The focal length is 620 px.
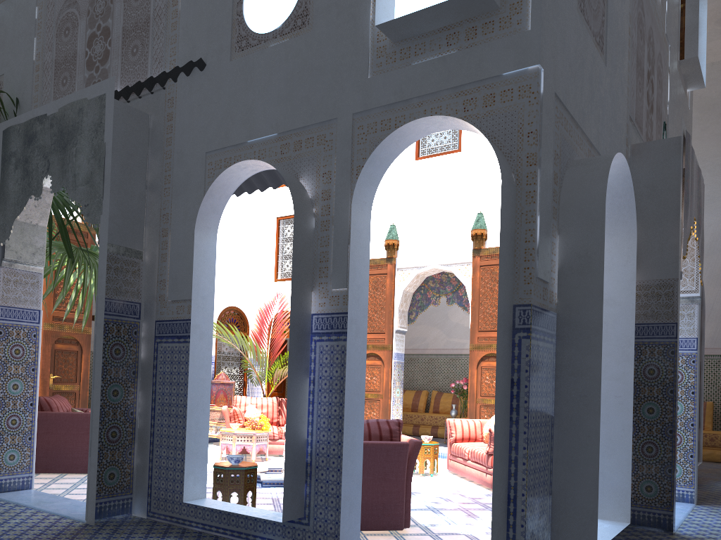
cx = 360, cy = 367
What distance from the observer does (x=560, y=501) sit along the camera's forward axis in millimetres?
2472

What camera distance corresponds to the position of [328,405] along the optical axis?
2761mm

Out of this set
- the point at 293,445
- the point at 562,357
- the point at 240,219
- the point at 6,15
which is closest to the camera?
the point at 562,357

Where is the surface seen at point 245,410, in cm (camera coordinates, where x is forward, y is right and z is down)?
(750, -140, 53)

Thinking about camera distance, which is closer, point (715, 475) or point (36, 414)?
point (36, 414)

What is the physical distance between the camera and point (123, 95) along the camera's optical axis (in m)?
3.68

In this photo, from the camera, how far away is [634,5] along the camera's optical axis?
3.73m

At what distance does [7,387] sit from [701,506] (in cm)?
481

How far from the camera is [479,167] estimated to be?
7.41 meters

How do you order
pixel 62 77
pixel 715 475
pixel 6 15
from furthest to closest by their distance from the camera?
pixel 715 475 → pixel 6 15 → pixel 62 77

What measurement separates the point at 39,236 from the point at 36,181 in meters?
0.52

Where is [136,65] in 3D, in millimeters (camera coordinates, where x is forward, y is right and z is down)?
(3661, -1327, -1797)

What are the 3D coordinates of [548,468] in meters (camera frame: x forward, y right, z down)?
(2.45, 0.74, 0.40)

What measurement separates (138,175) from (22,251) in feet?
3.63

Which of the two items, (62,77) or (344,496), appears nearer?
(344,496)

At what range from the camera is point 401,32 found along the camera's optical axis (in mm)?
2565

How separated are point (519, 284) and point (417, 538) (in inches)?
72.8

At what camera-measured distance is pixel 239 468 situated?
3.92 meters

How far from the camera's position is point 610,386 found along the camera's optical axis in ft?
9.83

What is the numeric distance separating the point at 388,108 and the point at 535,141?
70 centimetres

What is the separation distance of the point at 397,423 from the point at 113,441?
162 centimetres

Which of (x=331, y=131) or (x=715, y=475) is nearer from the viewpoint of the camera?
(x=331, y=131)

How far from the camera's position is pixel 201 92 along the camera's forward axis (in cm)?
332
